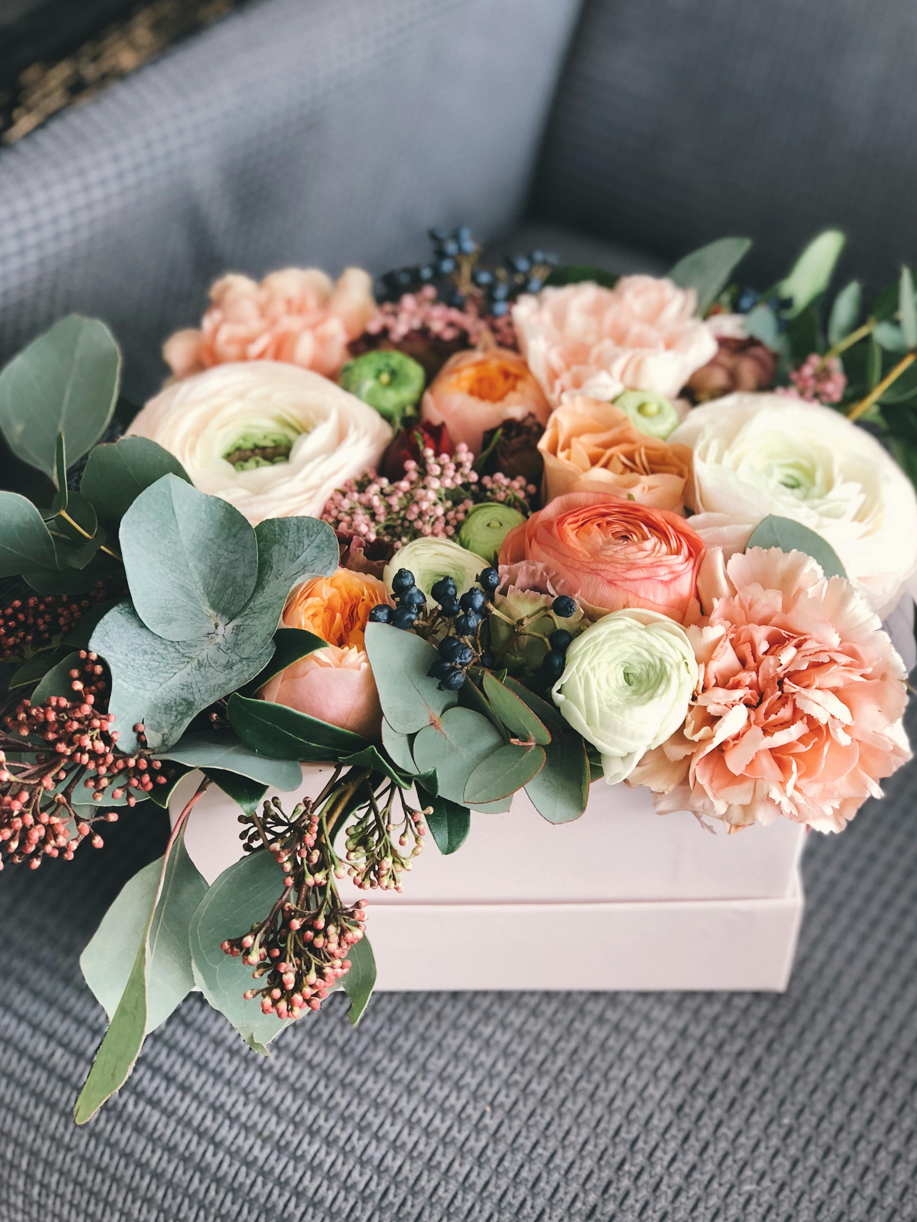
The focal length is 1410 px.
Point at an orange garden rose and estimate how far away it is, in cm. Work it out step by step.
Pixel: (608, 554)
Opposite edges: (508, 537), (696, 571)
Size in the image = √((696 − 508)² + (571 − 537)²) = 191 px
True size ≈ 6.1 cm
Distance = focal length × true size / size in the image = 1410 × 6.1 / 191 = 45.0 cm
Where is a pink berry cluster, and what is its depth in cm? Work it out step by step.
Pixel: (419, 499)
Opposite edges: (322, 518), (532, 484)
Size in the image = √((532 − 322)² + (518 − 484)²) = 213 px
True size ≈ 7.4 cm
Distance = focal length × true size / size in the image = 1410 × 7.4 / 213 = 49.0 cm
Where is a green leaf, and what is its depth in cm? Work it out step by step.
Pixel: (132, 1000)
Opposite edges: (83, 1122), (183, 826)
Size in the image = √((183 − 83)² + (1122 − 826)²) = 312 px
True size ≈ 9.5 cm
Distance = focal length × true size / size in the image = 1410 × 9.5 / 312 = 42.9 cm
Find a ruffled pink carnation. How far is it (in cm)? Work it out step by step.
Pixel: (278, 322)
Opposite edges: (163, 346), (373, 302)
Size in the image = √((373 − 163)² + (346 − 302)²) = 215 px
True size ≈ 8.7 cm
Distance = focal length × true size / size in the image = 1410 × 8.7 / 215 = 57.1 cm
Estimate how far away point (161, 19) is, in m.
0.763
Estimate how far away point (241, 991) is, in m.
0.438
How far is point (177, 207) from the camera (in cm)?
65.5
